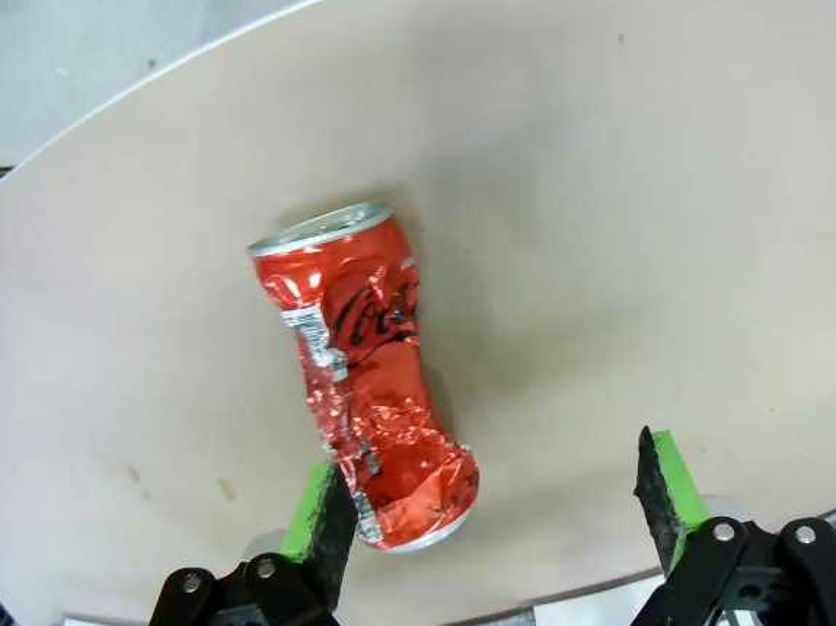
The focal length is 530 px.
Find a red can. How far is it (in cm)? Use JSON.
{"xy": [338, 272], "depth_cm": 17.6}
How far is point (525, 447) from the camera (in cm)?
22.5
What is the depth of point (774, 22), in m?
0.164
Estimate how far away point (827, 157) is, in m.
0.181
